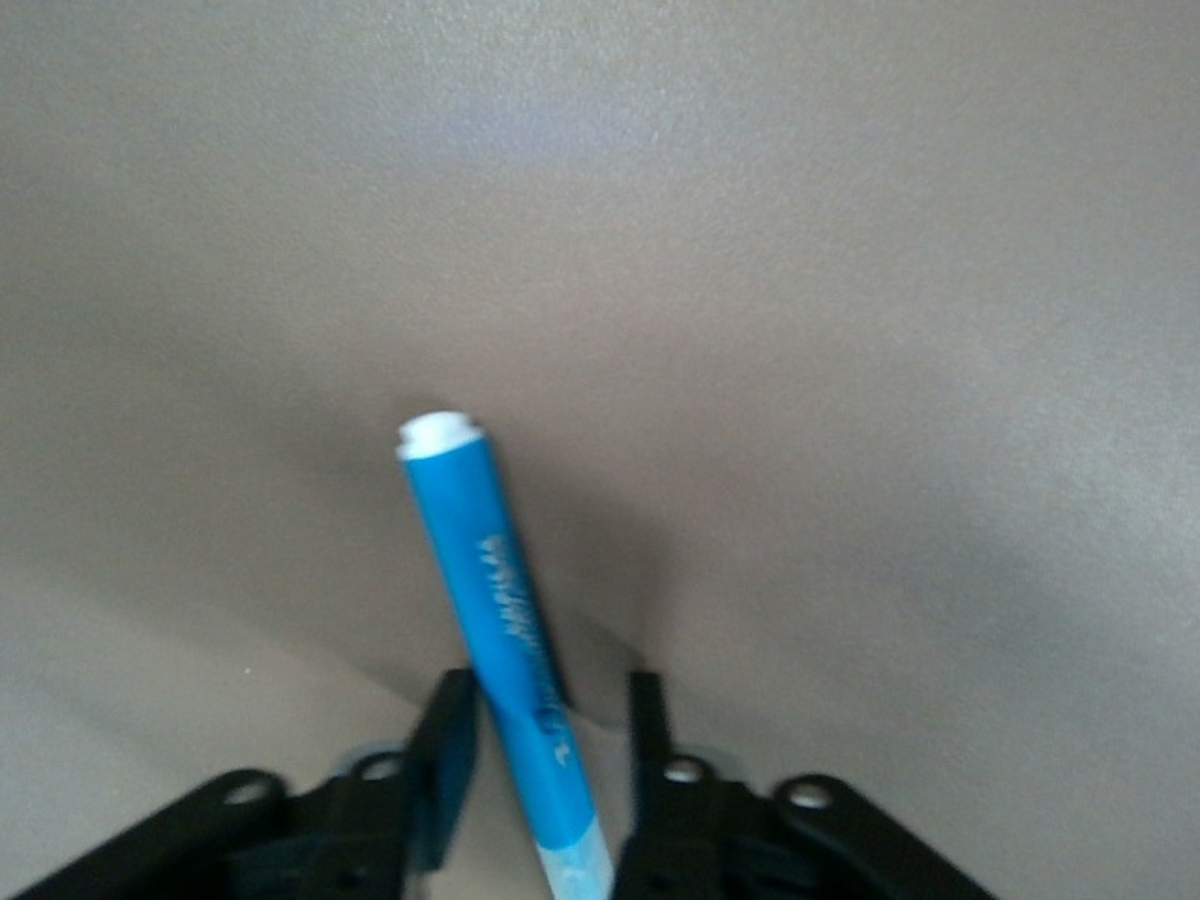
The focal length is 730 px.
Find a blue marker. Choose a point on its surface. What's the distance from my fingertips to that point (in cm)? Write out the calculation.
Where the fingertips would meet: at (557, 717), depth ≈ 16.4 cm
Blue marker: at (443, 450), depth ≈ 12.9 cm
Forward = object depth − fingertip depth = 12.9 − 16.4 = -3.5 cm
Right of the fingertips ≈ -1.8 cm
Down from the fingertips ≈ -6.0 cm
Total distance = √(forward² + right² + down²) = √((-3.5)² + (-1.8)² + (-6.0)²) = 7.2 cm
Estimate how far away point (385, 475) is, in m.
0.144
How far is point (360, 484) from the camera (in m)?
0.145
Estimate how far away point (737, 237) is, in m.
0.127
